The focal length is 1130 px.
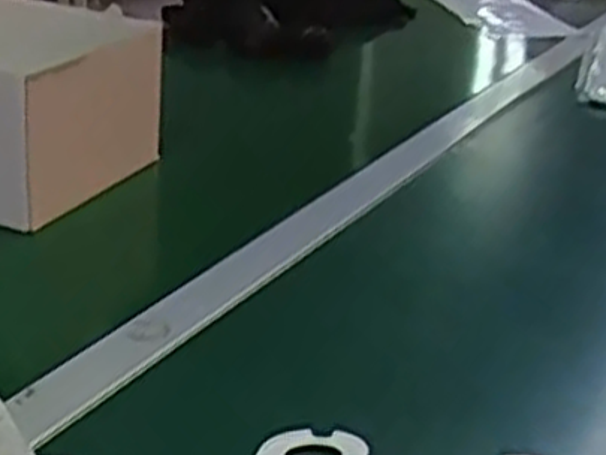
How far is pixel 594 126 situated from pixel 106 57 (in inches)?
20.27

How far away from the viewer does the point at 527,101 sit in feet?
3.882

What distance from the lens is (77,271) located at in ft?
2.711

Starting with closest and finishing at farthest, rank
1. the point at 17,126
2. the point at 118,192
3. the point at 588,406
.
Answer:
the point at 588,406 < the point at 17,126 < the point at 118,192

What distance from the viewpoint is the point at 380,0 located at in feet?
4.747

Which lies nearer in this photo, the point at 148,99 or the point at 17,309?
the point at 17,309

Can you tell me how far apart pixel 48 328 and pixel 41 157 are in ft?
0.412

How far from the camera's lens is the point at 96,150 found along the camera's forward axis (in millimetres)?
832

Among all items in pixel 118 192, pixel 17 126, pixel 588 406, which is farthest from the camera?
pixel 118 192

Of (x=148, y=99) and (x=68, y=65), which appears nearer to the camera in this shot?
(x=68, y=65)

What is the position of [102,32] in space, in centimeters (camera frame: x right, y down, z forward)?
(-14.8, -14.4, 83.2)

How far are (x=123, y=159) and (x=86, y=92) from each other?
77 mm

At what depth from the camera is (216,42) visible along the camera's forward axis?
4.106 feet

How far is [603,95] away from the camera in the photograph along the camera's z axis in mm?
1158

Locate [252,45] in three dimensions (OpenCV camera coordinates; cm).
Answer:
(-5.5, -19.7, 123.0)

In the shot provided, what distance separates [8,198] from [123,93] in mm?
128

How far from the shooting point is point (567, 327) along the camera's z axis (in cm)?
75.1

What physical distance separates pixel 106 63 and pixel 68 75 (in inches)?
1.63

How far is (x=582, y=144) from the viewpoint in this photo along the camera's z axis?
1.061m

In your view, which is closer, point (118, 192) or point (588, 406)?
point (588, 406)

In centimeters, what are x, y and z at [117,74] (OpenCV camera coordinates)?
(-13.8, -11.4, 83.6)

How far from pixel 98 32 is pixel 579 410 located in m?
0.432

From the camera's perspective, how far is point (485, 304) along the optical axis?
78.0cm
